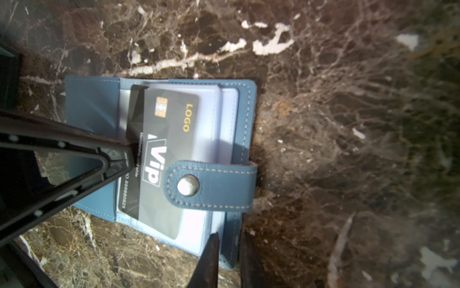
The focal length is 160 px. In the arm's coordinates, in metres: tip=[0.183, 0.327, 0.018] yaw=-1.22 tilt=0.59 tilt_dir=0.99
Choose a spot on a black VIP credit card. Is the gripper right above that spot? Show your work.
Black VIP credit card: pixel (171, 139)
Where the gripper would land: (226, 241)
Gap right in the image ≈ -0.032 m
Gap up in the image ≈ 0.055 m
Image right, in the arm's axes = (cos(yaw), sin(yaw)) = (cos(-1.22), sin(-1.22)) = (0.344, -0.939)
Image up, in the arm's axes = (-sin(yaw), cos(yaw)) = (0.939, 0.344)
Move = gap right * image right + gap up * image up = -0.032 * (0.344, -0.939) + 0.055 * (0.939, 0.344) = (0.041, 0.049) m
New position = tip + move = (0.183, 0.327) + (0.041, 0.049) = (0.224, 0.376) m
Distance to move = sqrt(0.041^2 + 0.049^2) = 0.064 m
Lined up (within 0.02 m)? 0.064 >= 0.02, so no
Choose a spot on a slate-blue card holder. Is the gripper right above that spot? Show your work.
Slate-blue card holder: pixel (91, 104)
Where the gripper would land: (226, 241)
Gap right in the image ≈ -0.110 m
Gap up in the image ≈ 0.083 m
Image right, in the arm's axes = (cos(yaw), sin(yaw)) = (cos(-1.22), sin(-1.22)) = (0.344, -0.939)
Image up, in the arm's axes = (-sin(yaw), cos(yaw)) = (0.939, 0.344)
Move = gap right * image right + gap up * image up = -0.110 * (0.344, -0.939) + 0.083 * (0.939, 0.344) = (0.040, 0.132) m
New position = tip + move = (0.183, 0.327) + (0.040, 0.132) = (0.223, 0.459) m
Distance to move = sqrt(0.040^2 + 0.132^2) = 0.138 m
Lined up (within 0.02 m)? 0.138 >= 0.02, so no
